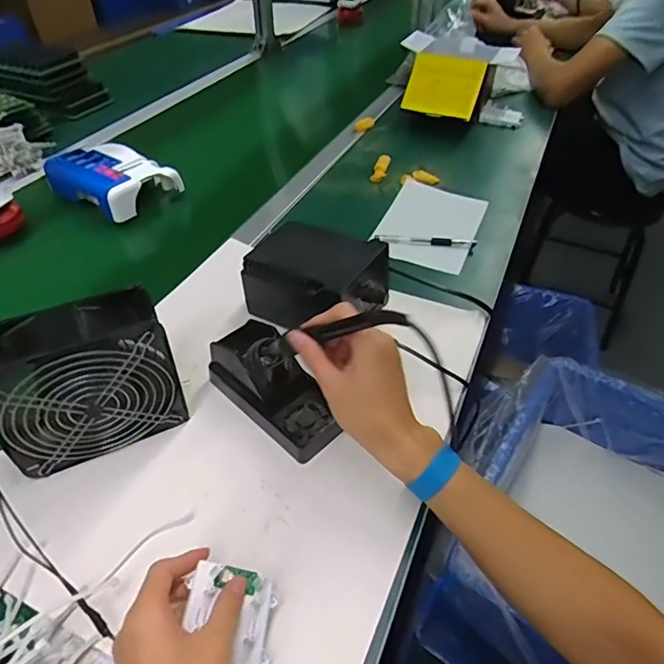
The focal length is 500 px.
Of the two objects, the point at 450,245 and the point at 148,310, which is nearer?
the point at 148,310

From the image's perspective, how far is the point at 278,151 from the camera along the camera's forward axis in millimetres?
1660

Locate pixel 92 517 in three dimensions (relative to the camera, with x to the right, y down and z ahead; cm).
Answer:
(-21.0, 16.2, 43.6)

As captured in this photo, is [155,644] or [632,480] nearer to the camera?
[155,644]

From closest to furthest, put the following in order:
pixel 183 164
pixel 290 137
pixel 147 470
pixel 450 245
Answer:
1. pixel 147 470
2. pixel 450 245
3. pixel 183 164
4. pixel 290 137

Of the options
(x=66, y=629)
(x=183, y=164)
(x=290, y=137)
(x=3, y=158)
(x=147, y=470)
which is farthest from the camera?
(x=290, y=137)

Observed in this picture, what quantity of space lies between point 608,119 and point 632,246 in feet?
1.18

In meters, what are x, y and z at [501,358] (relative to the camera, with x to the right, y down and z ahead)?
(0.490, 0.078, 1.445)

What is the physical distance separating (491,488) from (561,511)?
0.55 meters

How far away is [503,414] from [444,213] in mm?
342

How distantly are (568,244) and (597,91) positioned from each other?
0.45 m

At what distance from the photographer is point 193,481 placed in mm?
466

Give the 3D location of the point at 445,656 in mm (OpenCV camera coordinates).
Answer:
(166, 473, 727)

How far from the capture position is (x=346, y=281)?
1.808ft

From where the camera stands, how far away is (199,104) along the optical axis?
1448mm

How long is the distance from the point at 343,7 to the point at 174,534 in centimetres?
161.0

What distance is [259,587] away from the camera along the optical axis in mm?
375

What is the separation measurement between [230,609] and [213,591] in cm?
2.4

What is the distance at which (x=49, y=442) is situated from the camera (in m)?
0.43

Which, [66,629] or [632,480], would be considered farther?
[632,480]

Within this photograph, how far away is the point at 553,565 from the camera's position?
1.237 feet

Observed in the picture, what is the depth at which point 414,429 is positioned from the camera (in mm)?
407

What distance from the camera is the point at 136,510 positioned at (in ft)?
1.46
